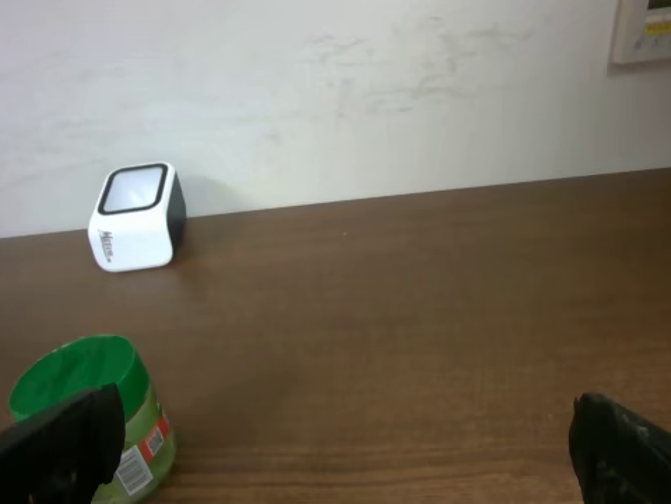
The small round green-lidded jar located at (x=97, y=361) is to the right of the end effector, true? Nope.
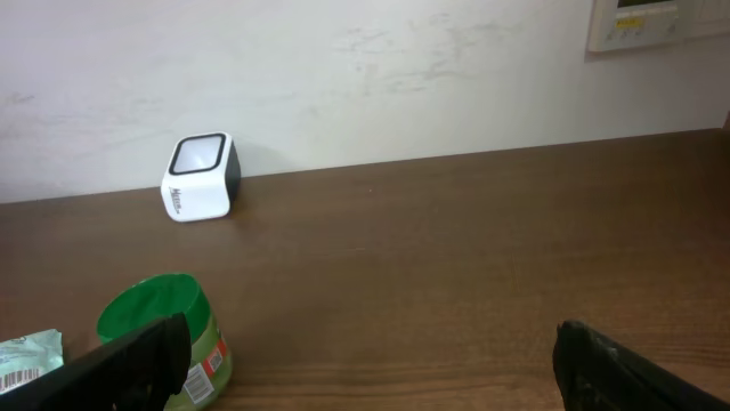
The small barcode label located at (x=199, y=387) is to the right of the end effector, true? Nope.
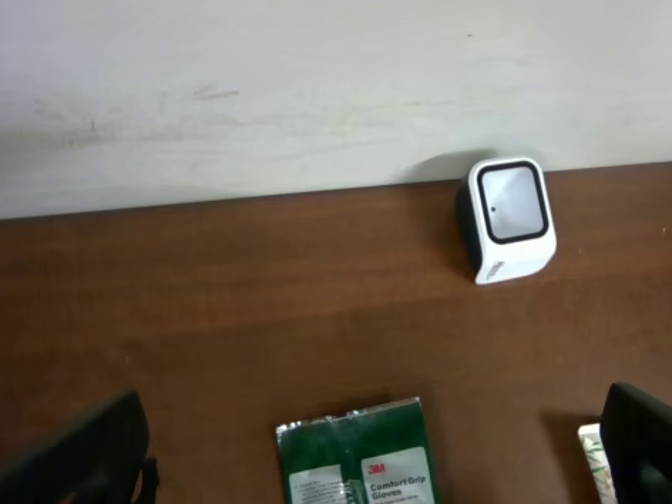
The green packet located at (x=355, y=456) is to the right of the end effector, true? Nope.
